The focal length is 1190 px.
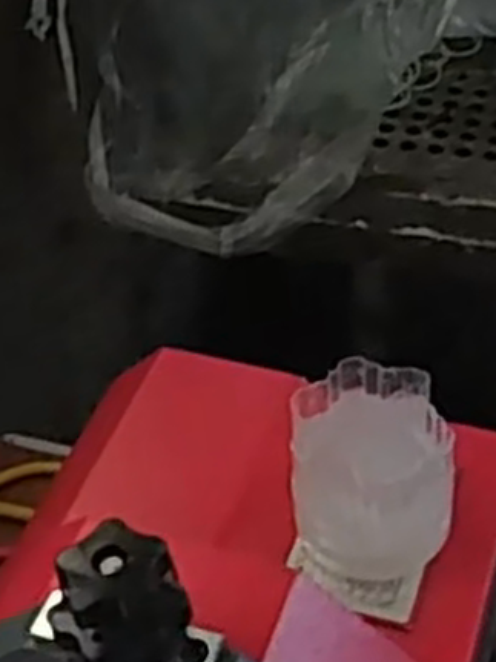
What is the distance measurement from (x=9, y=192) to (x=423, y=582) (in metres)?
0.776

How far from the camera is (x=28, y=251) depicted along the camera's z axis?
1261 mm

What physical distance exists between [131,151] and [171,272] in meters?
0.660

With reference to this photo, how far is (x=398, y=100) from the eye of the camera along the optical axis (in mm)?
1020

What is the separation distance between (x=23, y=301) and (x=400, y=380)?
0.774m

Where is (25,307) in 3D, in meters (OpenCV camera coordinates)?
(-0.229, -0.024, 1.270)

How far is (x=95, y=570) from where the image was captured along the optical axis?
411 millimetres

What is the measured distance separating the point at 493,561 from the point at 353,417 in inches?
4.03

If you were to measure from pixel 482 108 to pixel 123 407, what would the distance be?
50.5cm

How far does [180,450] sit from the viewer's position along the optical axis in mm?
596

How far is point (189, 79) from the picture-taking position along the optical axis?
3.142 ft

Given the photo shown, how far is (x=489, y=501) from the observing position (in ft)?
1.878

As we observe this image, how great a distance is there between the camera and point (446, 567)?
55.1 centimetres

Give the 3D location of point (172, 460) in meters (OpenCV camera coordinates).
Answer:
(-0.036, 0.063, 0.593)

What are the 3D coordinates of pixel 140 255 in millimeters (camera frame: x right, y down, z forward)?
(-136, -97, 1556)

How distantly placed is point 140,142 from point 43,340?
18.21 inches

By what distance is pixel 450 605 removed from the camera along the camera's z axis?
543mm

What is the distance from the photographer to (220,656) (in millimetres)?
439
